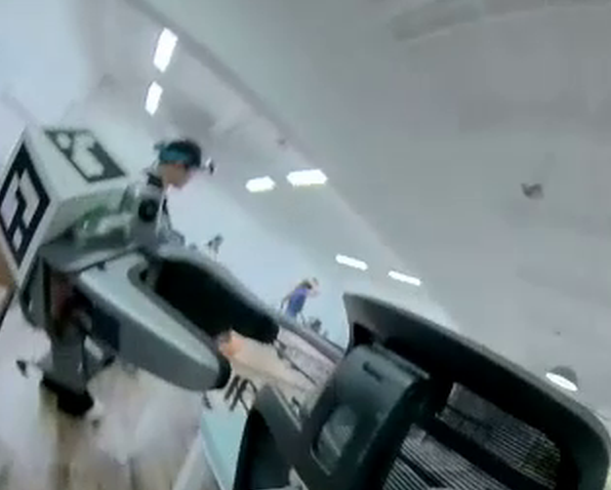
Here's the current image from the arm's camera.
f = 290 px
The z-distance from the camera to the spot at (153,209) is 20.8 centimetres.
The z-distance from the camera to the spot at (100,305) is 14.5 centimetres.
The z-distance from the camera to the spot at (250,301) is 21.9 centimetres.
